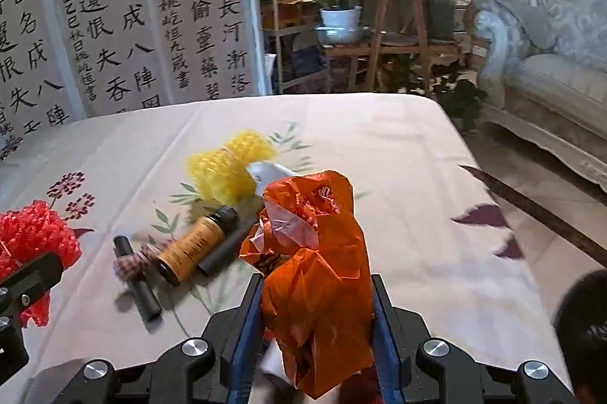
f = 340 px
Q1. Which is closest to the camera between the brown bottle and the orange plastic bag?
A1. orange plastic bag

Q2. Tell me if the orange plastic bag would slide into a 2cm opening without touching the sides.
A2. No

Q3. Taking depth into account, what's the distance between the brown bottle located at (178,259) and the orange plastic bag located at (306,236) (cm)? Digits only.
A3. 13.4

